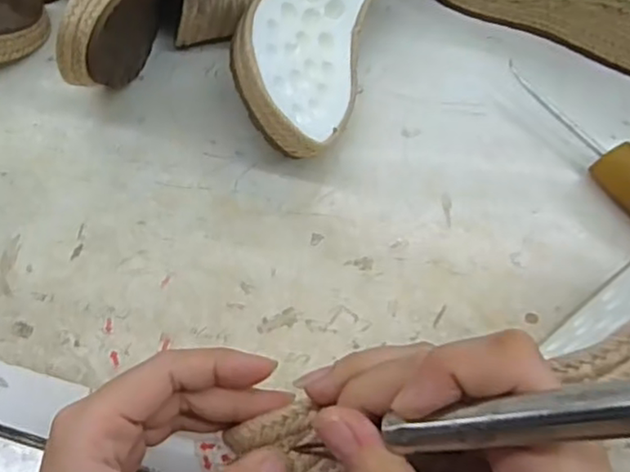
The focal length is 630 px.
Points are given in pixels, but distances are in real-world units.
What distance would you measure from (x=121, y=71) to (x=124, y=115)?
0.034 meters

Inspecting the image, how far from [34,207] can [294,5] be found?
0.657 ft

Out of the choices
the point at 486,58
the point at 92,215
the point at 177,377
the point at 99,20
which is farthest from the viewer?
the point at 486,58

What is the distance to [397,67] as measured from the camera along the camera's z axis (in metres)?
0.439

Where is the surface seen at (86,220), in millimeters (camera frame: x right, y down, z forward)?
(-129, -9, 335)

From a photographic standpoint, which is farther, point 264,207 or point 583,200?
point 583,200

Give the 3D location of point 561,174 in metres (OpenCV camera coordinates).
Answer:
(0.142, -0.039, 0.403)

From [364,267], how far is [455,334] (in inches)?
2.16

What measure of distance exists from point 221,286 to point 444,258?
12.3 cm

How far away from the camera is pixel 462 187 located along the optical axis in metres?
0.388

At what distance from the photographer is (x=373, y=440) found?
0.213 m

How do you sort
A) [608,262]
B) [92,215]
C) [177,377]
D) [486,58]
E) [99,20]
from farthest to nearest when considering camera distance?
[486,58] > [608,262] > [92,215] > [99,20] > [177,377]

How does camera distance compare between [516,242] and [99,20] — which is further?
[516,242]

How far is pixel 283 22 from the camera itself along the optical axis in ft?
1.222

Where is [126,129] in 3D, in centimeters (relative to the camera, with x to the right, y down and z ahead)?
(-11.9, -6.7, 37.3)

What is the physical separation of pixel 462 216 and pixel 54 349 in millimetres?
235

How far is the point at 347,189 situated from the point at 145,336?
0.474 feet

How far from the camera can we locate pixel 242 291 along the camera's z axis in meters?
0.330

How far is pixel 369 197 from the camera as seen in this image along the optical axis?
374 mm

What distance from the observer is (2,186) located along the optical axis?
13.37 inches

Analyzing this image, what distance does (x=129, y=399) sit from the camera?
0.228m

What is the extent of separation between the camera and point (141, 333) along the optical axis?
30.8 cm

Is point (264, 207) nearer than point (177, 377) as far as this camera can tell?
No
